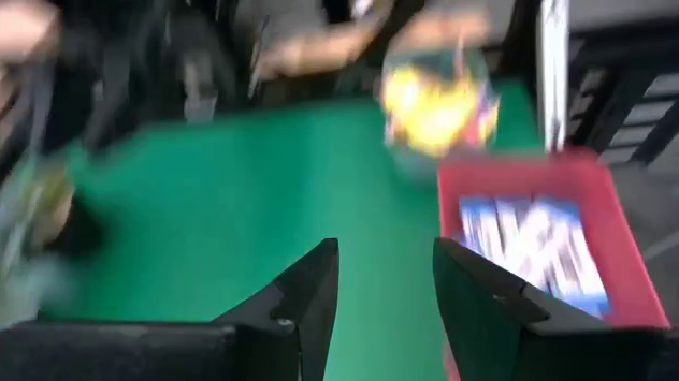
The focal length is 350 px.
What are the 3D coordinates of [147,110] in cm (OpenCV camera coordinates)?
(-14.3, -6.0, 26.0)

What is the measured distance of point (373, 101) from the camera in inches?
17.69

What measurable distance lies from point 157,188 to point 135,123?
20.5cm

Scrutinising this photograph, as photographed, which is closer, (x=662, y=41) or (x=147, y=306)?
(x=147, y=306)

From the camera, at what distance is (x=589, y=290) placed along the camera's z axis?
0.822 ft

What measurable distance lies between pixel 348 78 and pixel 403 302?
281 mm

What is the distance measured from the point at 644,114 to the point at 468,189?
31.4cm

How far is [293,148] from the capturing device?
428 millimetres

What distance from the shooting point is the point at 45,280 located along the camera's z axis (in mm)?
356

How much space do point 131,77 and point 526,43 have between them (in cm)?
40.1

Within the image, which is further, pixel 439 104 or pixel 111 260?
pixel 111 260

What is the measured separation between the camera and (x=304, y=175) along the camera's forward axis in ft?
1.317

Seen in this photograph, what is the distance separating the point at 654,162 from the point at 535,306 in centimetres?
64.5

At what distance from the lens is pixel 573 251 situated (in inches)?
10.60

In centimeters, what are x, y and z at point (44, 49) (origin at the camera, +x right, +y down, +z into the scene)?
(-21.5, -10.2, 25.3)

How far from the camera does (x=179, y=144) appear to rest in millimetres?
473

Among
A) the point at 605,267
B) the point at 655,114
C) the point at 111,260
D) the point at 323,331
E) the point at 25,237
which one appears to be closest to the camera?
the point at 323,331

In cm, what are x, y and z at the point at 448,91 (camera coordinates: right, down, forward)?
(10.9, -9.8, 34.6)

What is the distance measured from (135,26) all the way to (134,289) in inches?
9.98

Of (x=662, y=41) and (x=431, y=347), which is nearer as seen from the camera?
(x=431, y=347)

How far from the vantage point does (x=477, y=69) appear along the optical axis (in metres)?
0.352

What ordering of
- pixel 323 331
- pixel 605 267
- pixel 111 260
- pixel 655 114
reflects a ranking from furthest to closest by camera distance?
pixel 655 114, pixel 111 260, pixel 605 267, pixel 323 331

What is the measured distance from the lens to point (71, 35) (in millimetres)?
251
